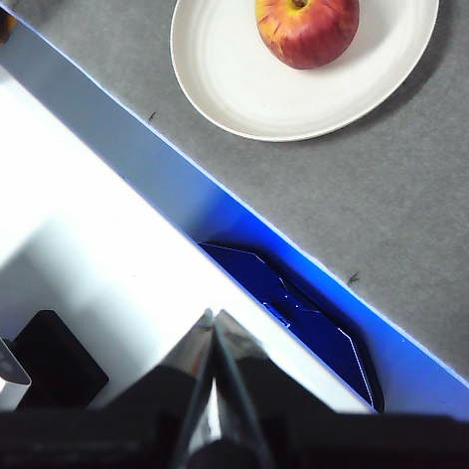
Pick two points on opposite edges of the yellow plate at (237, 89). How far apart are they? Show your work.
Real size ≈ 18.1 cm
Edges: (175, 70), (411, 70)
Size in the image = 411 − 175 = 236 px
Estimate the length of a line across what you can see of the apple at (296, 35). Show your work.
Real size ≈ 6.7 cm
Edges: (259, 35), (355, 35)
Size in the image = 355 − 259 = 96 px
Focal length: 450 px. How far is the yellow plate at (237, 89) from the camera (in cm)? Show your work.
Distance from the camera = focal length × real size ÷ size in the image = 450 × 18.1 ÷ 236 = 34.5 cm
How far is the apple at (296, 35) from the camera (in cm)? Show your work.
Distance from the camera = focal length × real size ÷ size in the image = 450 × 6.7 ÷ 96 = 31.4 cm
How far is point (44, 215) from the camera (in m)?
0.412
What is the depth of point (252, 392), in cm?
8.5
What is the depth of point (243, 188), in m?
0.355
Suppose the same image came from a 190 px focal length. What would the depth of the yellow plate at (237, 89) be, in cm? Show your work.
Distance from the camera = focal length × real size ÷ size in the image = 190 × 18.1 ÷ 236 = 14.6 cm
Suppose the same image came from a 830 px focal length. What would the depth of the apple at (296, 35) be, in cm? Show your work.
Distance from the camera = focal length × real size ÷ size in the image = 830 × 6.7 ÷ 96 = 57.9 cm
